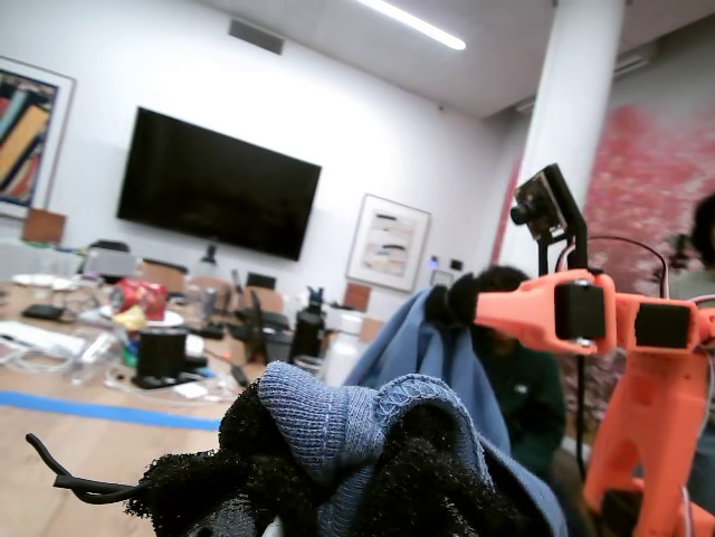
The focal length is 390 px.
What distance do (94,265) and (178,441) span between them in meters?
2.226

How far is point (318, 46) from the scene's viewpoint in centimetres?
303.5

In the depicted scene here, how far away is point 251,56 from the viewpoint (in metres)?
3.033

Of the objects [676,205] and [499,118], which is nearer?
[676,205]

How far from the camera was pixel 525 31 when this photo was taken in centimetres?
225.4

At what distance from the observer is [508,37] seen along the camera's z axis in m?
2.345

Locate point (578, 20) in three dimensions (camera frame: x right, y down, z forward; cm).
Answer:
(100.8, -107.8, 170.3)

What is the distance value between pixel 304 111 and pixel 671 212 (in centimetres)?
252.2

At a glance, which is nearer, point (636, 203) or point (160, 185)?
point (636, 203)

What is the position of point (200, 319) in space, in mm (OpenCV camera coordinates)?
(-556, 202, 1436)

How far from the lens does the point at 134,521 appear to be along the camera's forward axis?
434 mm

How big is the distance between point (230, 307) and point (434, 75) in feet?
7.708

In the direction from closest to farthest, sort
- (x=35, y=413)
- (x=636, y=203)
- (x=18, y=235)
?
(x=35, y=413), (x=636, y=203), (x=18, y=235)

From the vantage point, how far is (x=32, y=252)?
9.098 ft

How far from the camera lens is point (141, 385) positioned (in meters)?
0.771

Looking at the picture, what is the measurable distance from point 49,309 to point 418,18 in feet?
8.059

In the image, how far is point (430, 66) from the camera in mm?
2860

